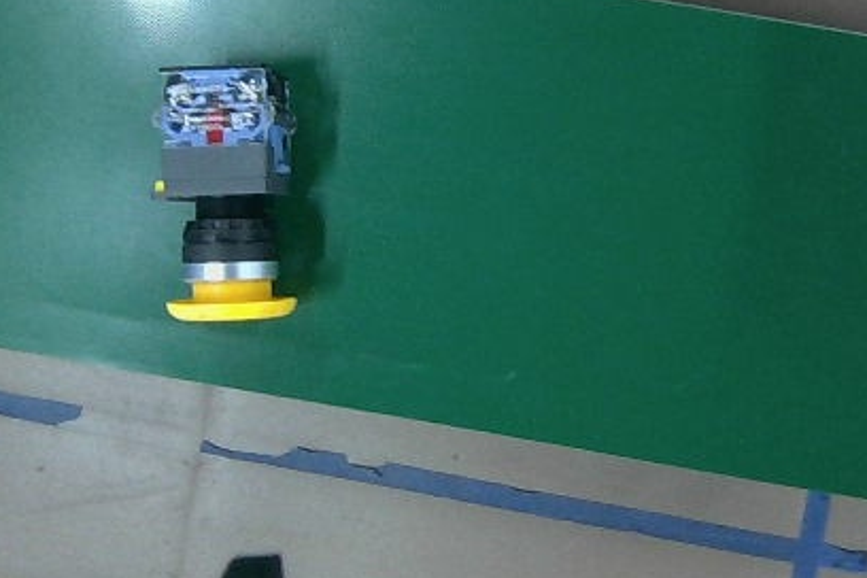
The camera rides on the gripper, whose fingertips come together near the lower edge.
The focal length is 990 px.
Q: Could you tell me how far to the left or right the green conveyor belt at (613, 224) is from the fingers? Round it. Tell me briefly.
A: Something like 2 cm to the right.
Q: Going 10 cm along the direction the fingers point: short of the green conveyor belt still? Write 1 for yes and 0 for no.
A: 1
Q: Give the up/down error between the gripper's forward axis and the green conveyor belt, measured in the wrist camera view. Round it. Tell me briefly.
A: 4 cm up in the wrist view.
